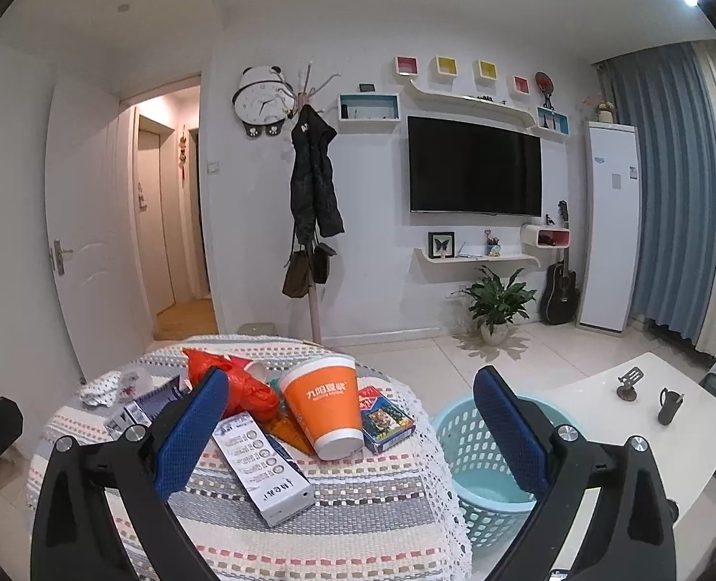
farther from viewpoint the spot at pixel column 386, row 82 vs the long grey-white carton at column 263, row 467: The spot at pixel column 386, row 82
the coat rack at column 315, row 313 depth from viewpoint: 1.77 m
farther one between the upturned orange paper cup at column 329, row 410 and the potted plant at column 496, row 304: The potted plant
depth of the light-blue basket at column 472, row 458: 0.52 m
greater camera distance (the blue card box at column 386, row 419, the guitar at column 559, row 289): The guitar
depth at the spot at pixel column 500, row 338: 1.91 m
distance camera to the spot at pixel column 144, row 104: 1.83 m
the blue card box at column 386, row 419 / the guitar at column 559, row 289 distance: 2.42 m
